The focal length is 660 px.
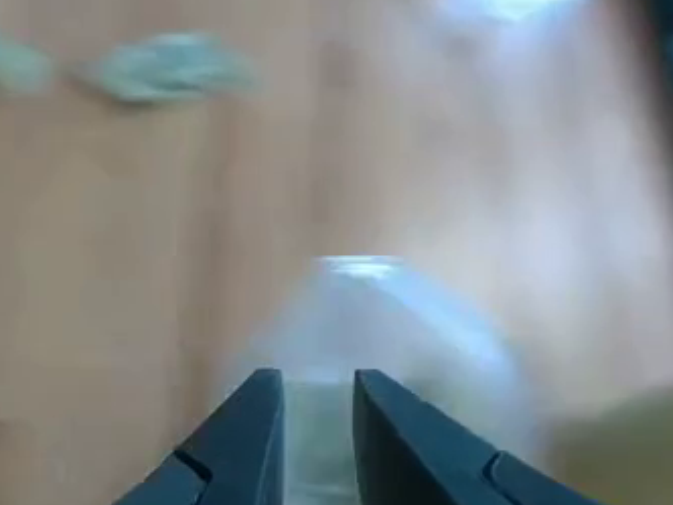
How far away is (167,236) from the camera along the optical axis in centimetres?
21.1

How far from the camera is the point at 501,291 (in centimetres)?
32.3

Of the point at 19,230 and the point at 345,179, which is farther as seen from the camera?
the point at 345,179

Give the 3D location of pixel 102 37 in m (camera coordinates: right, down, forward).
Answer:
(-0.081, -0.074, 0.226)

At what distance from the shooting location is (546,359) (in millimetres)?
326

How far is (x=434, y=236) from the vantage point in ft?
1.00

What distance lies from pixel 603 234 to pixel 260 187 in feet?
0.83

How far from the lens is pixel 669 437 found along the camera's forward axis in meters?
0.27

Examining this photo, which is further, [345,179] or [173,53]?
[345,179]

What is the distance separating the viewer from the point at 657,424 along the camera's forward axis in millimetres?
272

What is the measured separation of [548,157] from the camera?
0.41 meters

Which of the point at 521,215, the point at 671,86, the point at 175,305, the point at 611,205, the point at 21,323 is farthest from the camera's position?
the point at 671,86

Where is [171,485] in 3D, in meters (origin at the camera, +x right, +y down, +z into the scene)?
(-0.017, 0.024, 0.065)

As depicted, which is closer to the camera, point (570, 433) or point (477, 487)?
point (477, 487)

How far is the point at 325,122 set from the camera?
286 millimetres

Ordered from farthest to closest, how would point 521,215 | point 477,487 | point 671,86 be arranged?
point 671,86 > point 521,215 > point 477,487

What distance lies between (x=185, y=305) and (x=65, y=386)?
0.05 metres

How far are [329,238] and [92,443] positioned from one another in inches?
4.88

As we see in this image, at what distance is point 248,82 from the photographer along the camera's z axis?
265mm

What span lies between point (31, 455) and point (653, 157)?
0.49 m

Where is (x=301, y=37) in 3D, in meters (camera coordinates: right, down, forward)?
(-0.017, -0.095, 0.298)

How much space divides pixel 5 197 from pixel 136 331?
53 mm

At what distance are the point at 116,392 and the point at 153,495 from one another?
0.13 meters
